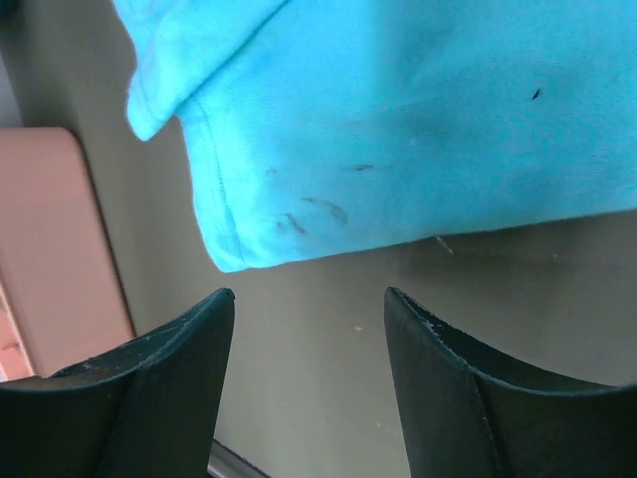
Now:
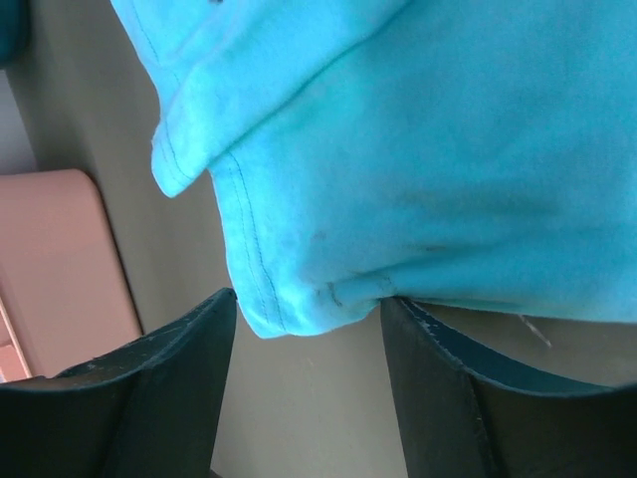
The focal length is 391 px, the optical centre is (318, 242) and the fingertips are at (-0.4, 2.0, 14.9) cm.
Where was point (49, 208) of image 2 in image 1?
[34, 161]
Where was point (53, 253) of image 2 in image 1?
[37, 204]
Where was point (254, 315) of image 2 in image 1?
[217, 250]
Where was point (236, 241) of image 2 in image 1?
[202, 182]
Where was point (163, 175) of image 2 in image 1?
[137, 120]
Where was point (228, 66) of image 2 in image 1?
[193, 15]
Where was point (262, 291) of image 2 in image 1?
[224, 227]
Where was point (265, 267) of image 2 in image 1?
[227, 204]
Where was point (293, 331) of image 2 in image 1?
[252, 263]
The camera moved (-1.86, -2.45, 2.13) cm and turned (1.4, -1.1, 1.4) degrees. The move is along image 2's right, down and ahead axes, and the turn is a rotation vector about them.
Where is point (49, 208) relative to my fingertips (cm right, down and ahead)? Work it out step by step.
In image 1: (34, 161)
Lens distortion: small
Corrected for the turn = (34, 161) rotated by (-1.4, 1.1, -1.4) degrees = (45, 179)
Shift in y = 179 - 208 = -29 px
Pixels from centre = 179 - 242 = -63 px
Depth = (focal length * move down - pixels from centre * move ahead) / shift = (391 * (-2.45) - (-63) * 2.13) / (-29) = (-957.95 - (-134.19)) / (-29) = -823.76 / (-29) = 28.4 cm
Right of the camera: about -19.8 cm
Down from the camera: about -2.5 cm
Offset = (right, down, depth) - fingertips = (-19.8, -2.5, 28.4) - (-0.4, 2.0, 14.9) = (-19.4, -4.5, 13.5) cm
Between the fingers? no
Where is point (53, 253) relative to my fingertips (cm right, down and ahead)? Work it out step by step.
In image 1: (37, 204)
Lens distortion: small
Corrected for the turn = (37, 204) rotated by (-1.4, 1.1, -1.4) degrees = (48, 221)
Shift in y = 221 - 253 = -32 px
Pixels from centre = 221 - 242 = -21 px
Depth = (focal length * move down - pixels from centre * move ahead) / shift = (391 * (-2.45) - (-21) * 2.13) / (-32) = (-957.95 - (-44.73)) / (-32) = -913.22 / (-32) = 28.5 cm
Right of the camera: about -19.6 cm
Down from the camera: about 0.8 cm
Offset = (right, down, depth) - fingertips = (-19.6, 0.8, 28.5) - (-0.4, 2.0, 14.9) = (-19.2, -1.2, 13.6) cm
Between the fingers? no
